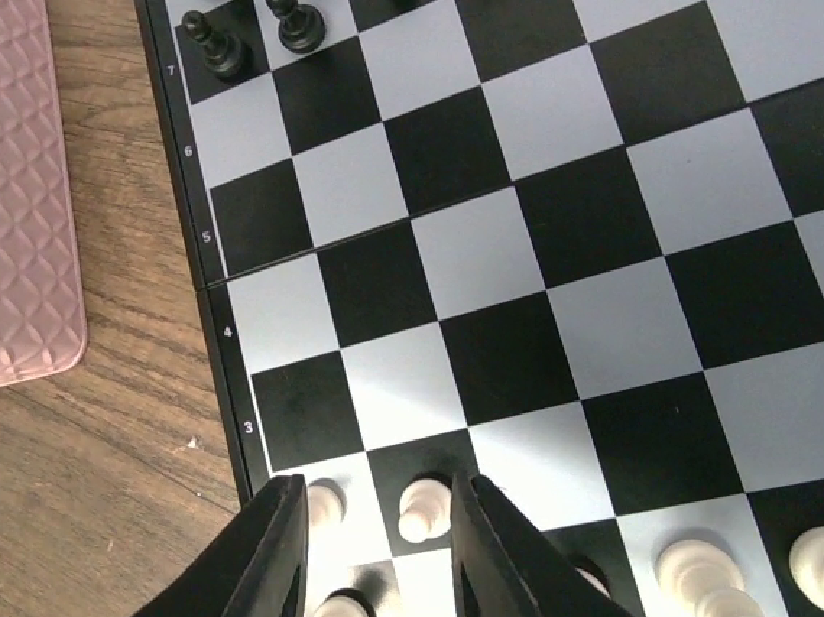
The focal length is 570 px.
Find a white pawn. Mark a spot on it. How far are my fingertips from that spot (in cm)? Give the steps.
Where the fingertips would meet: at (378, 509), depth ≈ 9.5 cm
White pawn: at (424, 522), depth ≈ 15.5 cm
Forward = object depth − fingertip depth = 15.5 − 9.5 = 6.0 cm
Right of the fingertips ≈ 1.4 cm
Down from the fingertips ≈ 2.5 cm
Straight-line distance = √(forward² + right² + down²) = √(6.0² + 1.4² + 2.5²) = 6.6 cm
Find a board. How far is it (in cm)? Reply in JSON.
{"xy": [511, 233], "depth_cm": 16.2}
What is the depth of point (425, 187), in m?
0.170
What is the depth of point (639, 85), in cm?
15.6
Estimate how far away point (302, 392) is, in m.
0.176
